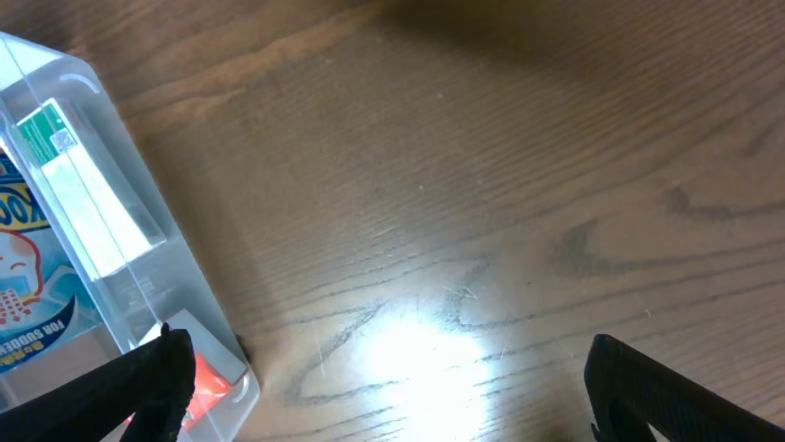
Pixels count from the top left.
Q: Is the container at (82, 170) positioned less than 600 millimetres from the arm's fingertips? Write 1 for yes and 0 for no.
A: 1
